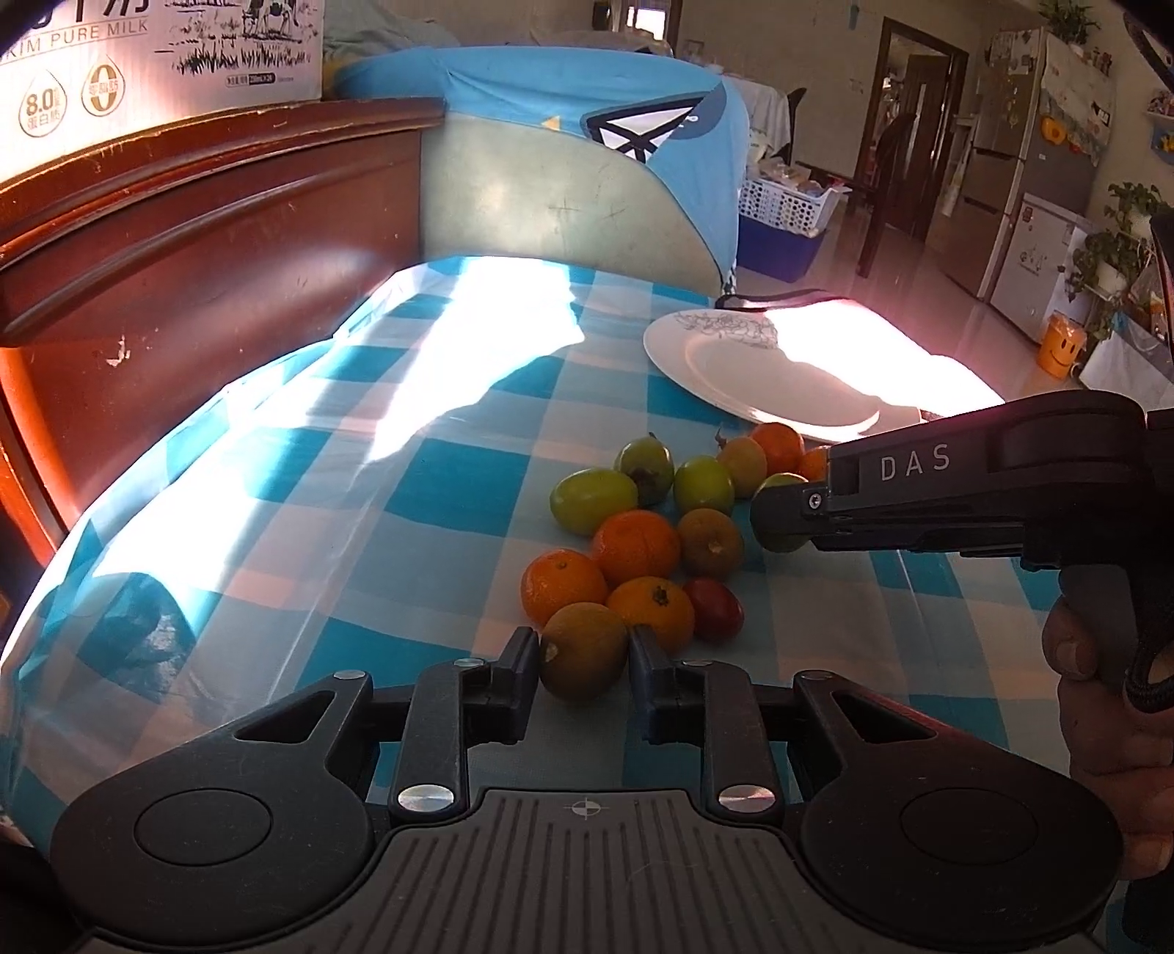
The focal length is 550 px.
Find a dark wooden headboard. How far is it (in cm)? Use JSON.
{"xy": [183, 243], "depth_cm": 19.6}
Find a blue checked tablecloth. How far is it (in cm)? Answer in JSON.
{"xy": [366, 514], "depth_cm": 22.8}
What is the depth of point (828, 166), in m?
3.571
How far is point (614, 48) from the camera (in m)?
1.514
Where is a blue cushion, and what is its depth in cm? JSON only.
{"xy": [513, 88], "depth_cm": 39.9}
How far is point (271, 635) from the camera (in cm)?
17.7
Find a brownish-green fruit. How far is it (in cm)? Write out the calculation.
Location: (582, 649)
Opposite edges: (582, 703), (585, 603)
Size in pixels = √((585 − 582)² + (703 − 603)²) = 100 px
True size ≈ 2.8 cm
Distance from the camera = focal length × true size ÷ size in pixels = 550 × 2.8 ÷ 100 = 15.4 cm
